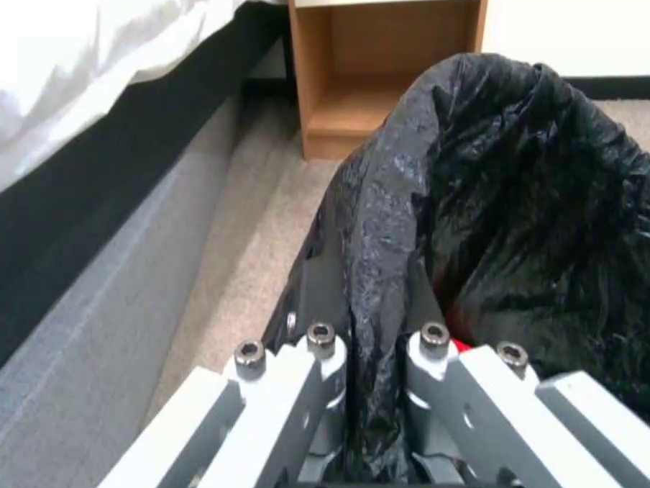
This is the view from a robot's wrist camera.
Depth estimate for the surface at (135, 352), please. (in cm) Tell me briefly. About 46.8cm from the camera.
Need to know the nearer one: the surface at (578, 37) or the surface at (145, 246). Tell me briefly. the surface at (145, 246)
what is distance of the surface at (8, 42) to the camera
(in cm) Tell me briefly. The surface at (8, 42) sits about 25.7cm away.
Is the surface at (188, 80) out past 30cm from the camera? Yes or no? yes
